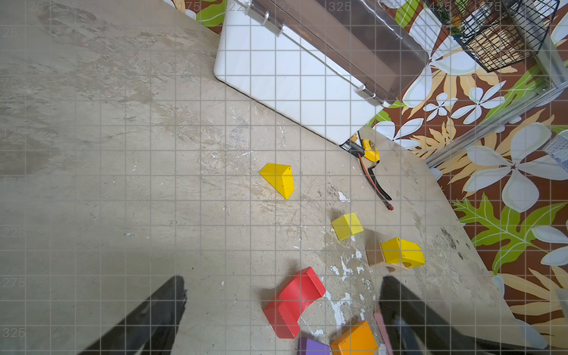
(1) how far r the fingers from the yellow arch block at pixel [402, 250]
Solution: 0.265 m.
